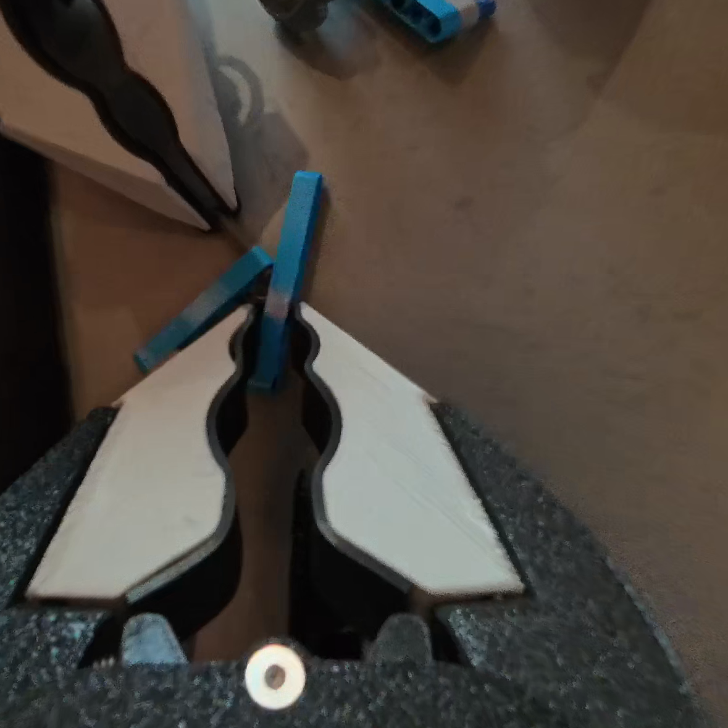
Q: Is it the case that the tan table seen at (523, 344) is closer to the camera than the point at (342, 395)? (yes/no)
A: No
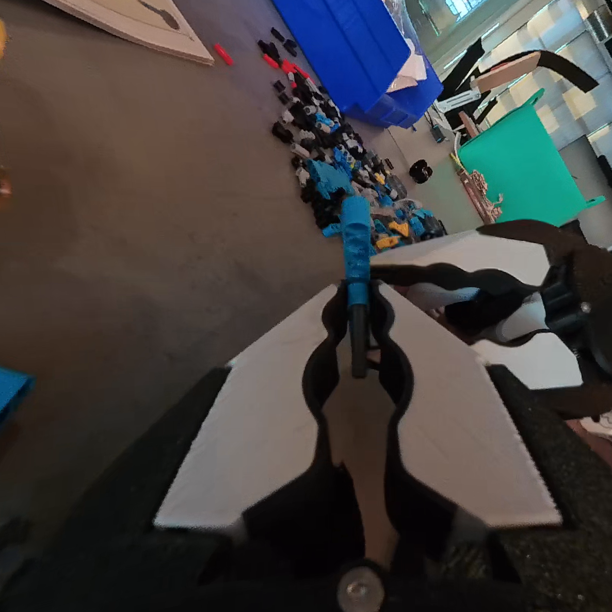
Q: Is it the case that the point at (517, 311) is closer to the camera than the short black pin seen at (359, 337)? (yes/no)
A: No
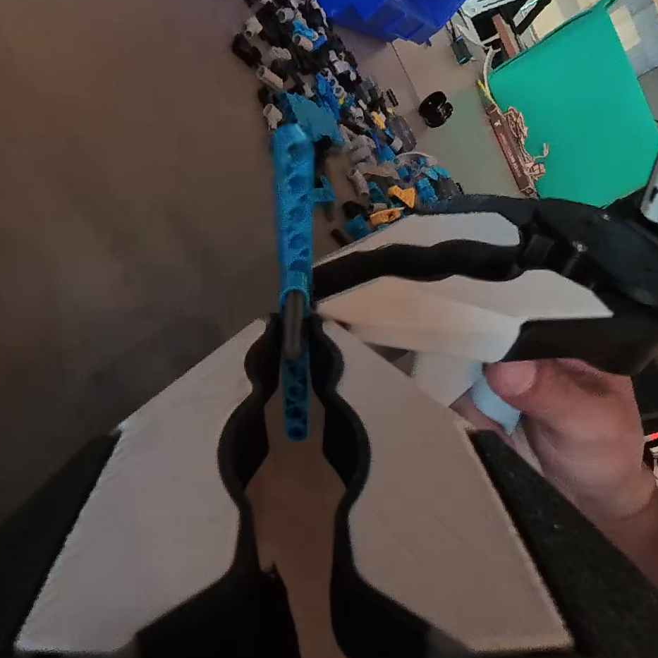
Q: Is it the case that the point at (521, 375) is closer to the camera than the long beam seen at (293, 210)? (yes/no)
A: No
